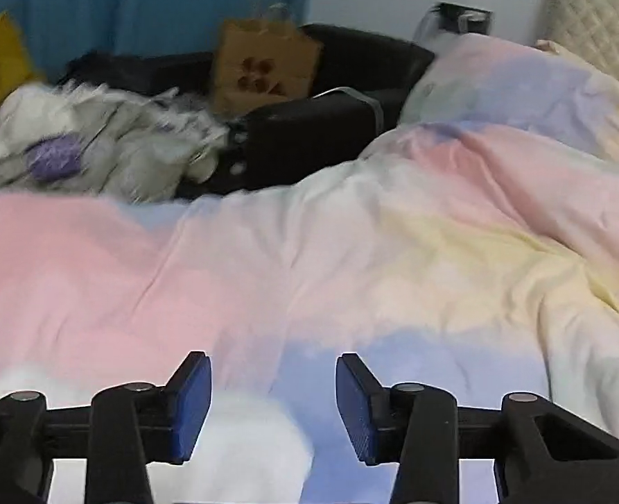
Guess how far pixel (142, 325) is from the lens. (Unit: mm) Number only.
397
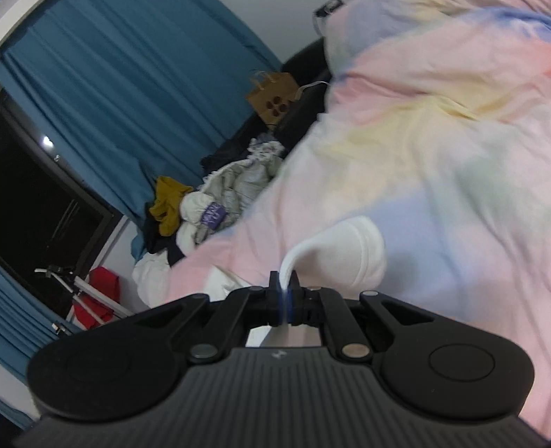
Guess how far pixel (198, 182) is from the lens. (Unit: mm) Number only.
1506
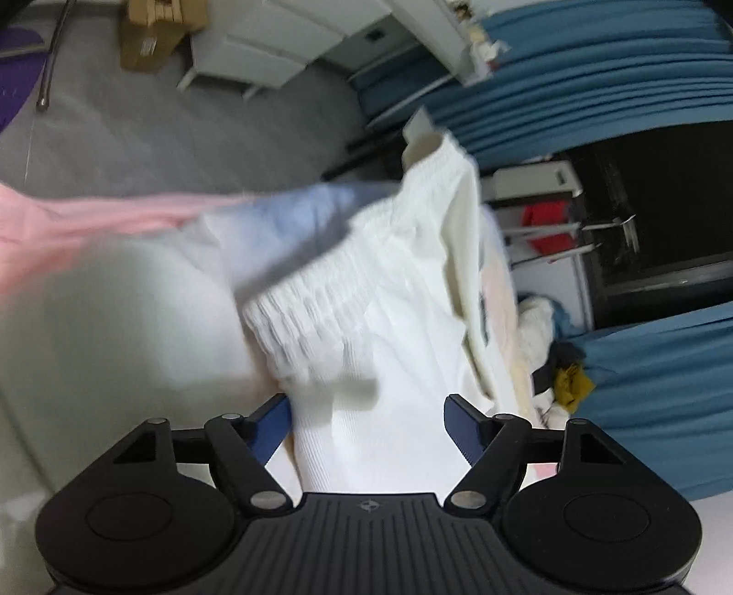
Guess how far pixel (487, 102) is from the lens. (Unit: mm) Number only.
1595
